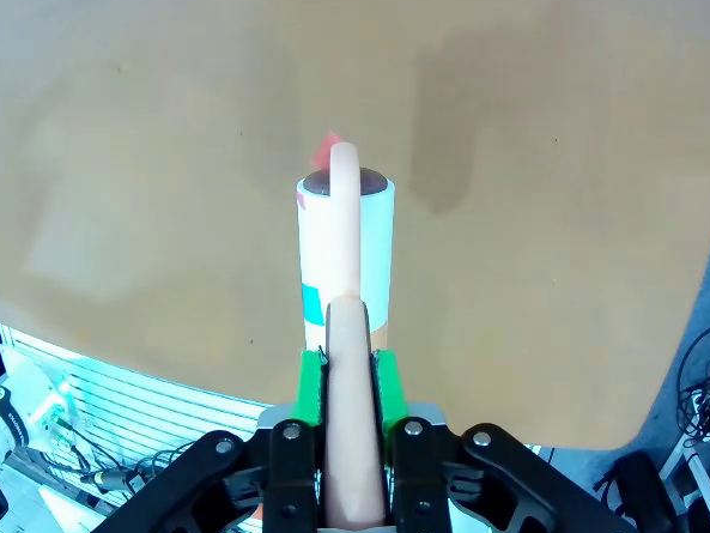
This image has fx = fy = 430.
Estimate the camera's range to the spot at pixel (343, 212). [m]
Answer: 0.172
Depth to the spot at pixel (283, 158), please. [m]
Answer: 0.388
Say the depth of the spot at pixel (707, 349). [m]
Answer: 1.155
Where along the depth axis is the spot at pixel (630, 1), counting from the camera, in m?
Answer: 0.277
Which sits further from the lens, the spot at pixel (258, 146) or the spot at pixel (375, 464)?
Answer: spot at pixel (258, 146)
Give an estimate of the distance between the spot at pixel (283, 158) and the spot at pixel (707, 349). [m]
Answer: 1.568
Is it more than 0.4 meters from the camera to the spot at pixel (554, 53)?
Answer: no
